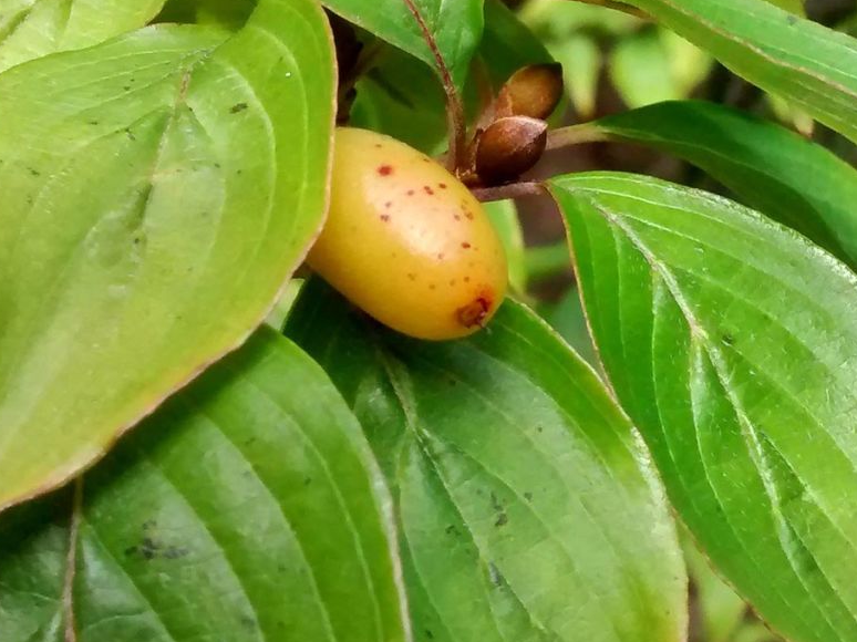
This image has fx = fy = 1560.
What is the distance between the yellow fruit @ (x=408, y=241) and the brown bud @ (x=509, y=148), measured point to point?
1.9 centimeters.
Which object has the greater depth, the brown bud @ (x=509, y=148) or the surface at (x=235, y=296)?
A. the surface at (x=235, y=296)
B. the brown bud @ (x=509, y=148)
B.
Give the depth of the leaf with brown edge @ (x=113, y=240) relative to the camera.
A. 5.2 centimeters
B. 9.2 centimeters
B.
